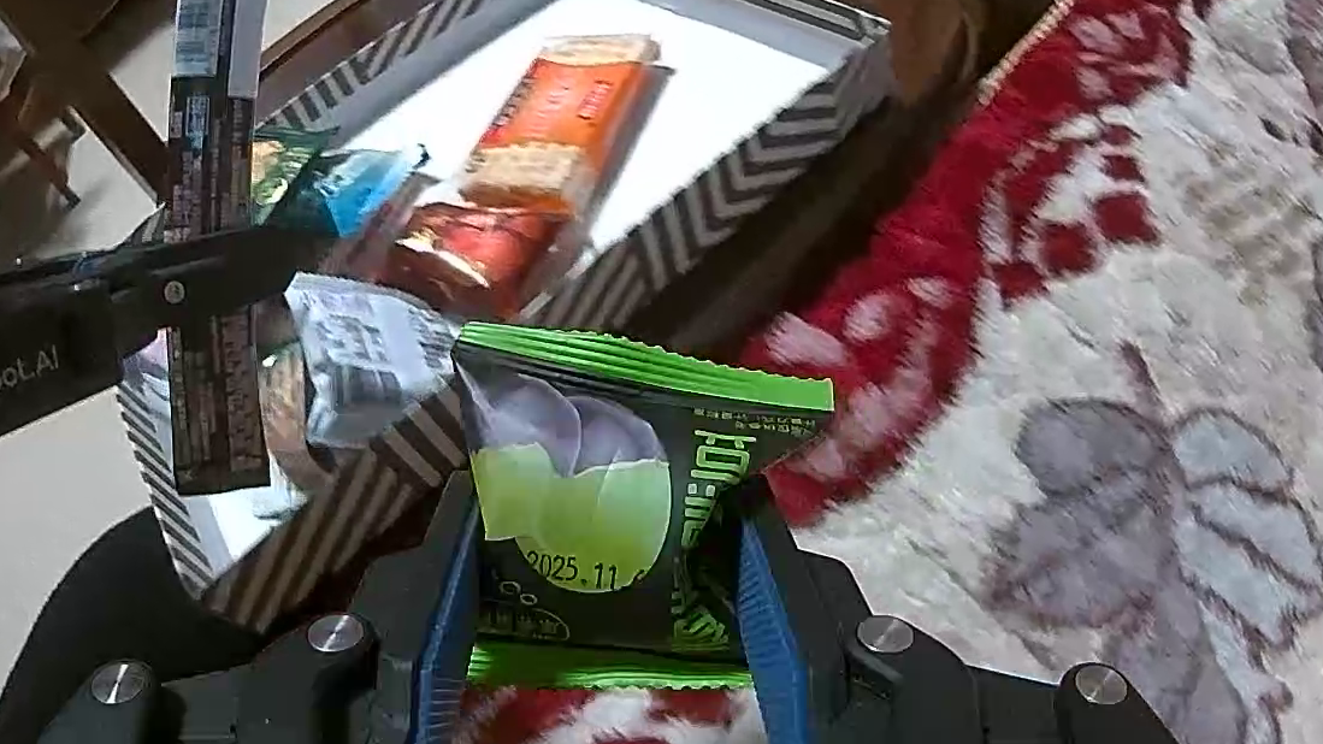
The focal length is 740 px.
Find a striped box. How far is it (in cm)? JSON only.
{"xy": [249, 585], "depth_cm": 19.8}
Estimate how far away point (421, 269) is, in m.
0.263
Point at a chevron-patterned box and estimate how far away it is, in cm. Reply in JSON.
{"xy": [778, 69], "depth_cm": 31.8}
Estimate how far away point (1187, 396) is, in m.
0.195
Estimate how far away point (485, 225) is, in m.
0.268
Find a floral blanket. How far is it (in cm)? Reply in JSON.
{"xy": [1171, 373], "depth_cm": 20.1}
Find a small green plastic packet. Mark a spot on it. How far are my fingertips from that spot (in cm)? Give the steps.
Where the fingertips would meet: pixel (610, 527), depth ≈ 12.9 cm
Small green plastic packet: pixel (603, 449), depth ≈ 10.6 cm
Forward = object depth - fingertip depth = 10.6 - 12.9 = -2.3 cm
Right of the fingertips ≈ -0.1 cm
Down from the fingertips ≈ -1.8 cm
Total distance = sqrt(forward^2 + right^2 + down^2) = sqrt((-2.3)^2 + (-0.1)^2 + (-1.8)^2) = 2.9 cm
